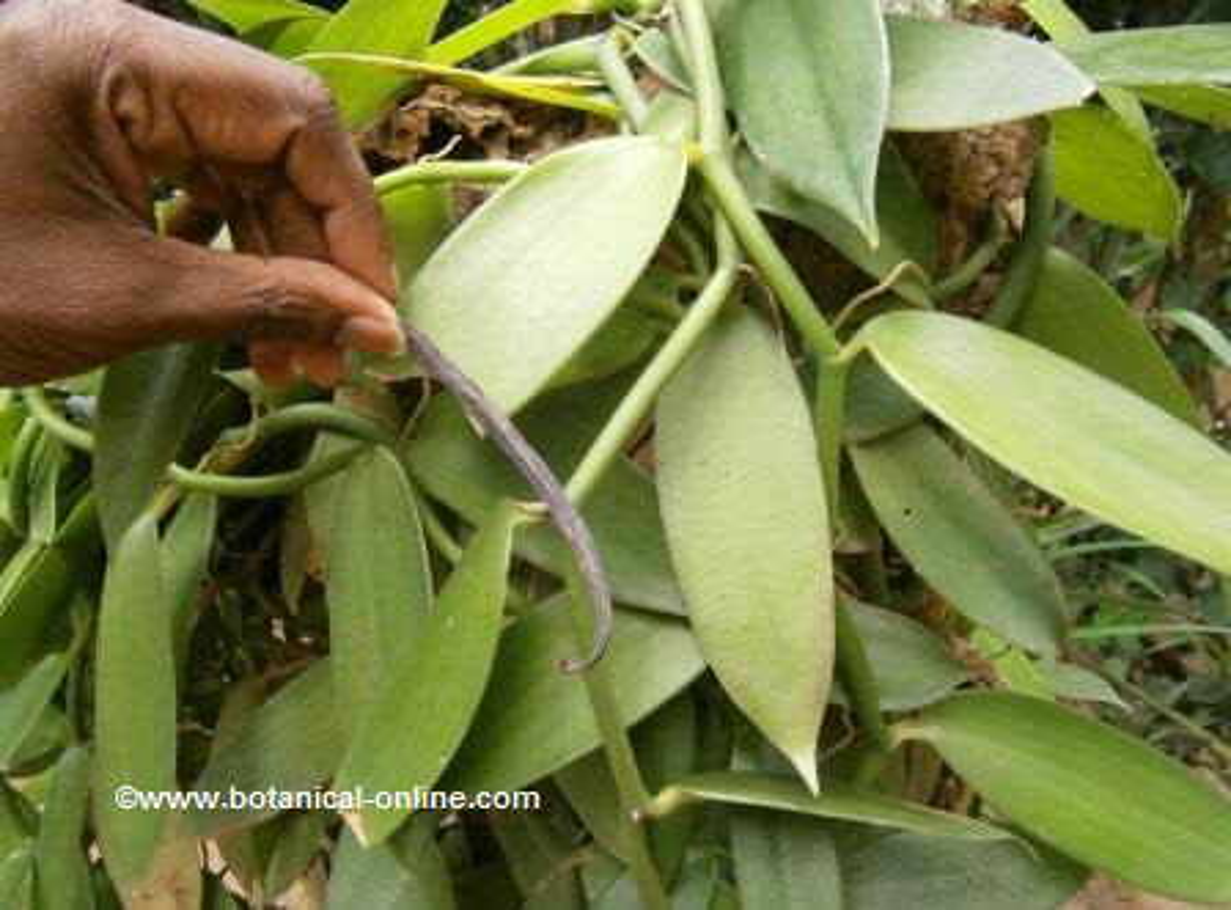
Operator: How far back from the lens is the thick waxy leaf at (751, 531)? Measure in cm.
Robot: Around 56.7 cm.
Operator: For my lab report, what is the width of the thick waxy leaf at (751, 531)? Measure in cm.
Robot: Around 4.3 cm across.
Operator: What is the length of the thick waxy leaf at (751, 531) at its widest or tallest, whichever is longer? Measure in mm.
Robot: close to 130 mm
